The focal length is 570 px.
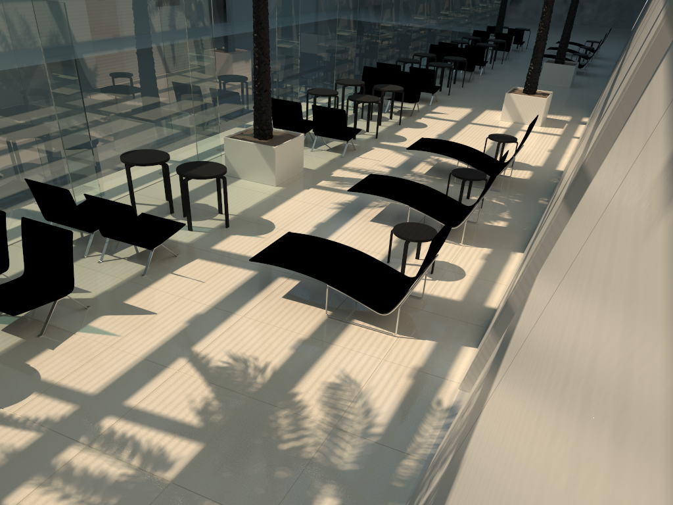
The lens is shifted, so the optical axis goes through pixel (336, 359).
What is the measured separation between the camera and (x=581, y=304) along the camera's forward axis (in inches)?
37.7

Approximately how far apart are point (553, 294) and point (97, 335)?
17.3 ft

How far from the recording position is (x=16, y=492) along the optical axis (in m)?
4.15

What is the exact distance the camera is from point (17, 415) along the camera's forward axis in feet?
15.8

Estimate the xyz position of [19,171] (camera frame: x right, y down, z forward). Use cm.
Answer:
(-397, -234, 717)

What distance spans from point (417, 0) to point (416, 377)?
54.2 feet

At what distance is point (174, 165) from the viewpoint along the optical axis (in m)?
9.76

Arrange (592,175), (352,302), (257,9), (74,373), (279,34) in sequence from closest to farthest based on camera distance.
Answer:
(592,175), (74,373), (352,302), (257,9), (279,34)

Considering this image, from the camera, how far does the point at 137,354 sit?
220 inches

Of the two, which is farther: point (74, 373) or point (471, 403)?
point (74, 373)

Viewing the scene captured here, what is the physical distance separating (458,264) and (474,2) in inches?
755

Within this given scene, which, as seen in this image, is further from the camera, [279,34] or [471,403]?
[279,34]

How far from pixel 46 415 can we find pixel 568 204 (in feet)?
14.6

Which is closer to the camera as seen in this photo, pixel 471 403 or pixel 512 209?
pixel 471 403

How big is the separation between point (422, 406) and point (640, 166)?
415cm

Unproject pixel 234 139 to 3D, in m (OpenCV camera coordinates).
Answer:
(-1.70, -3.64, 9.51)

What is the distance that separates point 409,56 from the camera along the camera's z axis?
18.4 m

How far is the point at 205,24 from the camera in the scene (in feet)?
29.3

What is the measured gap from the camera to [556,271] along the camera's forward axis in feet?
5.52

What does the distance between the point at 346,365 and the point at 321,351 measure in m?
0.34

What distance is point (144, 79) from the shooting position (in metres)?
8.59

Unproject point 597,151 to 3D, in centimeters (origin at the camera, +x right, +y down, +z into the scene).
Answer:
(177, -141, 390)

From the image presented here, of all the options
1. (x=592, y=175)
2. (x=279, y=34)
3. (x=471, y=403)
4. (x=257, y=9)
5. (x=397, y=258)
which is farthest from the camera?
(x=279, y=34)
